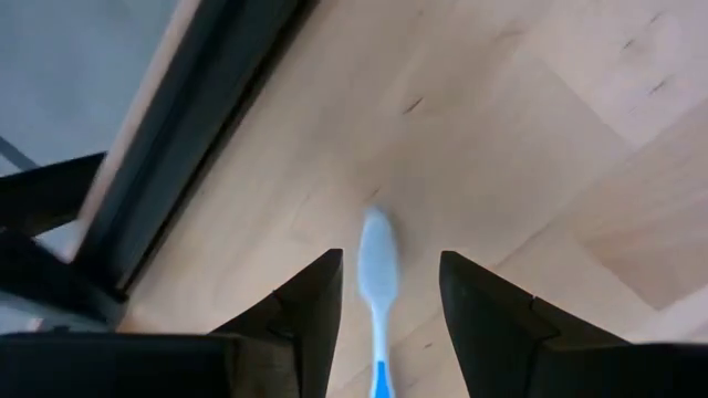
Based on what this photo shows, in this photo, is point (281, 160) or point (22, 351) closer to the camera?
point (22, 351)

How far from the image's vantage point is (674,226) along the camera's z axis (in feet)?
0.337

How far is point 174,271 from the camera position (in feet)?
0.491

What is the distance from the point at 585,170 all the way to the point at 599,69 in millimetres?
28

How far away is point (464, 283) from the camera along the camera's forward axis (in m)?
0.085

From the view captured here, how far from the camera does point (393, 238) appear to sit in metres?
0.123

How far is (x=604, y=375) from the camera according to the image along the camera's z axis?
4.4cm

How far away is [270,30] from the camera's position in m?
0.102

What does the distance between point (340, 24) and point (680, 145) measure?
0.100m

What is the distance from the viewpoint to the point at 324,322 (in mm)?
77

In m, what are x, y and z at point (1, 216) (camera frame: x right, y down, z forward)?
(-0.134, 0.005, 0.134)

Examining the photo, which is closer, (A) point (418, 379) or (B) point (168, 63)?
(B) point (168, 63)

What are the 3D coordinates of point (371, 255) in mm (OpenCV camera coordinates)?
(5, 19, 126)

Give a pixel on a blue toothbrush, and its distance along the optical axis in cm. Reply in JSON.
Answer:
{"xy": [377, 290], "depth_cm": 12.9}

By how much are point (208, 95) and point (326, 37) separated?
1.56 inches

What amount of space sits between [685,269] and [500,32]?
9.0 centimetres

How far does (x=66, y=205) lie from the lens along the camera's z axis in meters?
0.144

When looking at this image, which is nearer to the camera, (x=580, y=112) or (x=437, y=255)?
(x=580, y=112)
